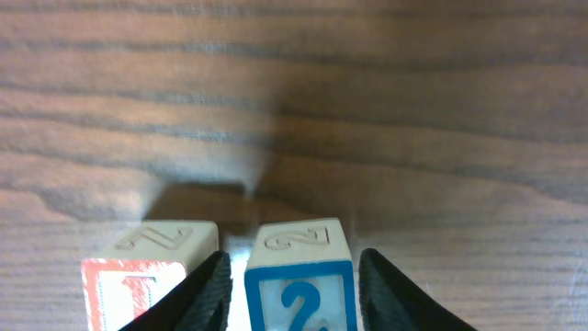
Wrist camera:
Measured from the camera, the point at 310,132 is 10.3 cm away.
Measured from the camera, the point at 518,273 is 10.8 cm away.
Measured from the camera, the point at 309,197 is 10.7 cm away.
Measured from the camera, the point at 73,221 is 11.2 cm away.
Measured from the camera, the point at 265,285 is 7.9 cm away.
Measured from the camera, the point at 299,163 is 10.5 cm away.
